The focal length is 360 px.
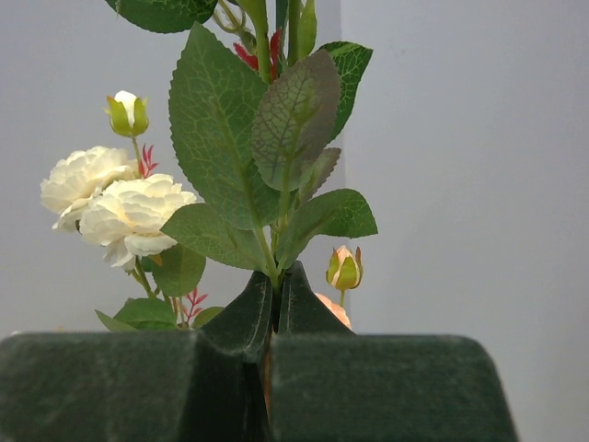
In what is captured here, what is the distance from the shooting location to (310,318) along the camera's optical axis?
8.8 cm

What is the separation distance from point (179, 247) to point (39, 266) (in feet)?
0.90

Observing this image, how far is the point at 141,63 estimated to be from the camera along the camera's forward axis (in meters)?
0.44

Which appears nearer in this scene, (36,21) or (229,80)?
(229,80)

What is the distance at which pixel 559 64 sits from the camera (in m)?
0.31

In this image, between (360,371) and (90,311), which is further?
(90,311)

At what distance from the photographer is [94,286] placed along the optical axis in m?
0.43

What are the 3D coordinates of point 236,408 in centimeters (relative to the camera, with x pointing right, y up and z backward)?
(-0.9, -2.8, -5.4)

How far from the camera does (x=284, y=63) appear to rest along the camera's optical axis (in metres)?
0.11

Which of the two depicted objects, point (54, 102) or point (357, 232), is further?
point (54, 102)

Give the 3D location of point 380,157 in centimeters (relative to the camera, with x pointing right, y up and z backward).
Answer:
(11.3, 8.9, -48.8)

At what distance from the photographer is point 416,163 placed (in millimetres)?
437

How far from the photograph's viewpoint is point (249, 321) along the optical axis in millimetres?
85

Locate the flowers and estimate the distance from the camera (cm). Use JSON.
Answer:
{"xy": [121, 213], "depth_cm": 20.9}

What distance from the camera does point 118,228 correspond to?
0.21 m

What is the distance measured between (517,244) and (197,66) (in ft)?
1.17

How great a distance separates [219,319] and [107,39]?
46.7cm

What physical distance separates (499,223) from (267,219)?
1.084 ft
